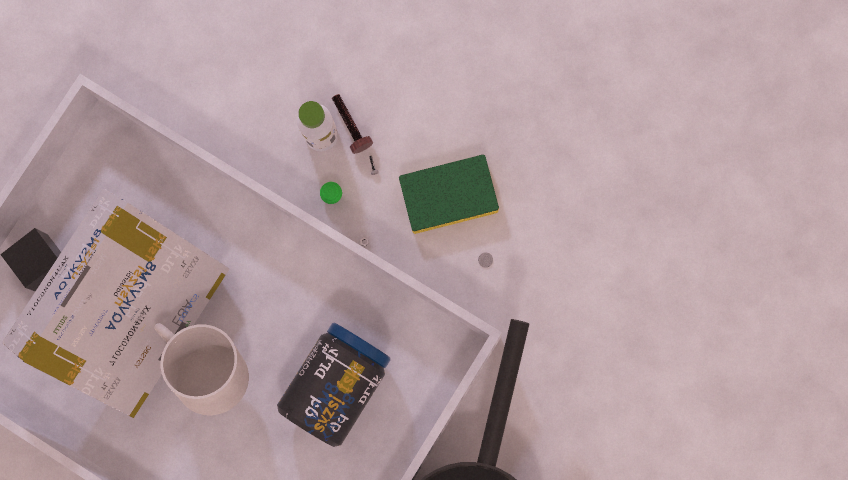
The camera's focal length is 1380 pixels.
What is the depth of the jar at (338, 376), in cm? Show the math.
Physical size ≈ 12.4 cm
Opposite edges: (305, 430), (362, 339)
Size in the image = sqrt((362 - 305)^2 + (430 - 339)^2) = 107 px
Depth = focal length * physical size / size in the image = 1380 * 12.4 / 107 = 159.9 cm
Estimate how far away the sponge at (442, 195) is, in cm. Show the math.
Physical size ≈ 10.9 cm
Opposite edges: (406, 204), (492, 183)
Size in the image = sqrt((492 - 406)^2 + (204 - 183)^2) = 89 px
Depth = focal length * physical size / size in the image = 1380 * 10.9 / 89 = 169.0 cm
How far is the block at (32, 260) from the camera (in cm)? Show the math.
Physical size ≈ 5.8 cm
Opposite edges: (15, 274), (54, 244)
Size in the image = sqrt((54 - 15)^2 + (274 - 244)^2) = 49 px
Depth = focal length * physical size / size in the image = 1380 * 5.8 / 49 = 163.3 cm
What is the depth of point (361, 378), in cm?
159.4
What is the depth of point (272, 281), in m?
1.697
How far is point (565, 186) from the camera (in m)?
1.705
